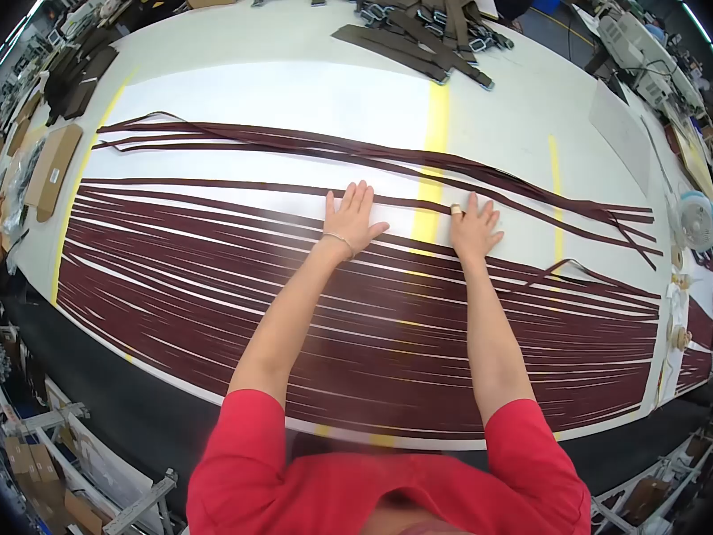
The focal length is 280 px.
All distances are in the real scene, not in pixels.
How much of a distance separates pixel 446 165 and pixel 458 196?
6.8 centimetres

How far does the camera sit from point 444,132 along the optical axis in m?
0.504

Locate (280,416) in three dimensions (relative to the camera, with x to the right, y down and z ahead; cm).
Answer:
(-8.5, 16.6, 26.4)

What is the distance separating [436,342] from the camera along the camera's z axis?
1.488 feet

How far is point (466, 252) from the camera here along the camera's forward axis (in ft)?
1.403

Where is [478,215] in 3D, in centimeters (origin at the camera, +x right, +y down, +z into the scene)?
(22.1, -9.4, 45.7)

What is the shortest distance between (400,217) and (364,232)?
8.0cm

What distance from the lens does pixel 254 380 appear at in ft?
0.935

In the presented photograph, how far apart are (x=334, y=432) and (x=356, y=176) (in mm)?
478

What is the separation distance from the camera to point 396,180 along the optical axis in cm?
48.6

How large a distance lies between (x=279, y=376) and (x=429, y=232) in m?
0.344

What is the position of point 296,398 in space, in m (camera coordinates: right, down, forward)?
(-0.110, 0.242, 0.459)

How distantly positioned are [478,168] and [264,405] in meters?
0.543

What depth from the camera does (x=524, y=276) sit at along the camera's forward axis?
465mm

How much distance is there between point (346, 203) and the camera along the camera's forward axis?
0.469 metres

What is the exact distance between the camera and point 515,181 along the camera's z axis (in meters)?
0.485

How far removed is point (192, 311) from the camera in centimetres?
44.5
